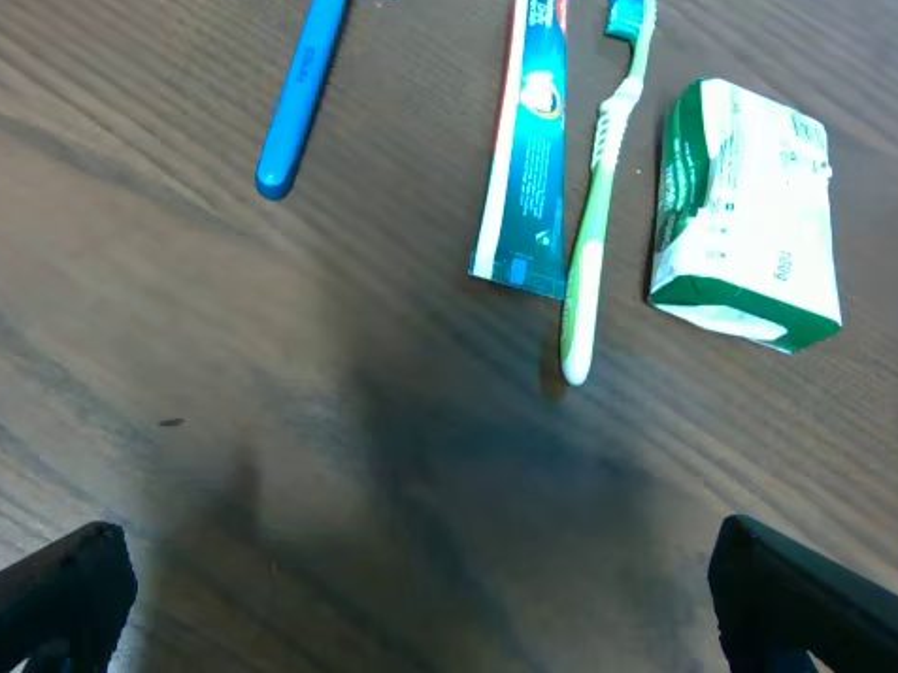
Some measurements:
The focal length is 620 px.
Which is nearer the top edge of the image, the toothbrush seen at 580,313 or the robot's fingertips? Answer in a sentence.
The toothbrush seen at 580,313 is closer to the top edge than the robot's fingertips.
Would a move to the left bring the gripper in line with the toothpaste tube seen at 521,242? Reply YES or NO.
NO
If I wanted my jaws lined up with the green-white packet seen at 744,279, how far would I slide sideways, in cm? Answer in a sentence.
The left-right offset of the green-white packet seen at 744,279 with respect to the end effector is 10.3 centimeters right.
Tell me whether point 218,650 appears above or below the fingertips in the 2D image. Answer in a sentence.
Point 218,650 appears below the fingertips in the 2D image.
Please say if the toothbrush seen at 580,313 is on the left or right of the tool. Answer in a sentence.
The side of the gripper that the toothbrush seen at 580,313 is on is the right.
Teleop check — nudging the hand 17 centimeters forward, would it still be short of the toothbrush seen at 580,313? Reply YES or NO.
NO
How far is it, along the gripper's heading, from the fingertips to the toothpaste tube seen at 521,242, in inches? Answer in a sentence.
The approach depth from the fingertips to the toothpaste tube seen at 521,242 is about 4.8 inches.
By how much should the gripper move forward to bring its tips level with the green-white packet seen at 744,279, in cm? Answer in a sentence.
In the gripper's forward direction, the gap from the tips to the green-white packet seen at 744,279 measures 10.2 centimeters.
